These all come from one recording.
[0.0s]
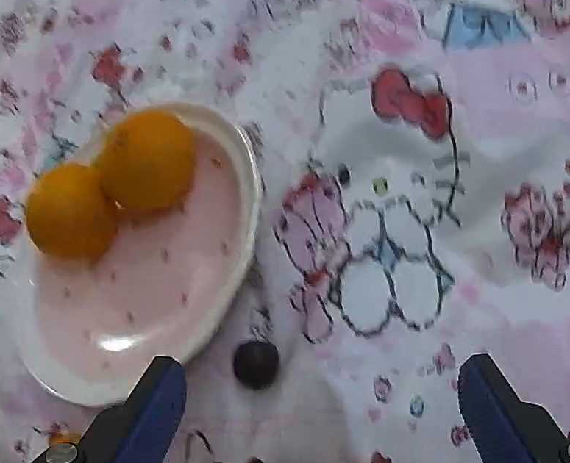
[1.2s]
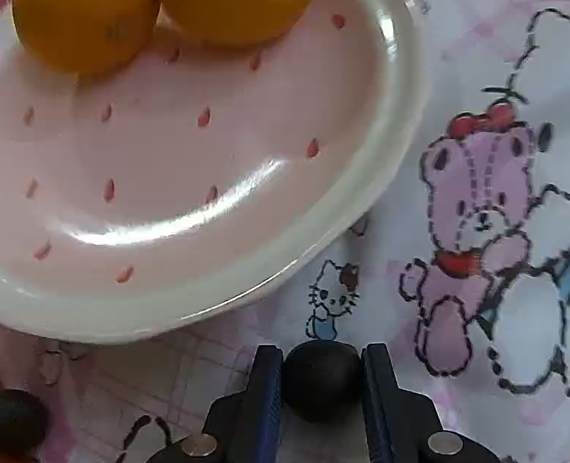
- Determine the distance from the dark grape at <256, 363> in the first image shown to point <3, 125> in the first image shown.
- 352 millimeters
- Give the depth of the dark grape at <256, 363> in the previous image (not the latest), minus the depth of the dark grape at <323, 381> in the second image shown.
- 97 millimeters
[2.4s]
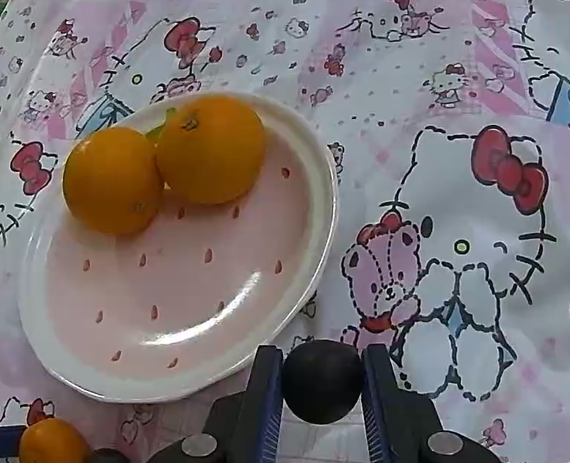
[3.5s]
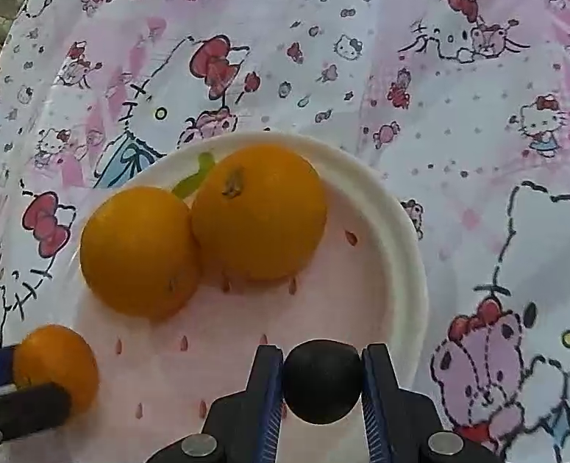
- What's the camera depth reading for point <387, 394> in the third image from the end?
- 95 millimeters
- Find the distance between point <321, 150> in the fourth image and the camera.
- 217 millimeters
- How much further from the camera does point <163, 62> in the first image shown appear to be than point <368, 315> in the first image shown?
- 127 millimeters
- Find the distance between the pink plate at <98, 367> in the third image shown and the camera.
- 212 millimeters
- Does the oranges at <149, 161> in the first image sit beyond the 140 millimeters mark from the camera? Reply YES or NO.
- YES
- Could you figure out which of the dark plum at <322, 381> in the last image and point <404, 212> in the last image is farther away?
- Point <404, 212> in the last image
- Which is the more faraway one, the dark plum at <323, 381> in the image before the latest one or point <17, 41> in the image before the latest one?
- Point <17, 41> in the image before the latest one
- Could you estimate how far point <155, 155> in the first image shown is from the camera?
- 249 millimeters
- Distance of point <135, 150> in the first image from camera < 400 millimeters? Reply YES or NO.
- YES
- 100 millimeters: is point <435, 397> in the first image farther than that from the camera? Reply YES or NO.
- YES
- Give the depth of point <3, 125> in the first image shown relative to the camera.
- 373 millimeters
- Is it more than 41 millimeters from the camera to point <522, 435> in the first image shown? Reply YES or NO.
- YES
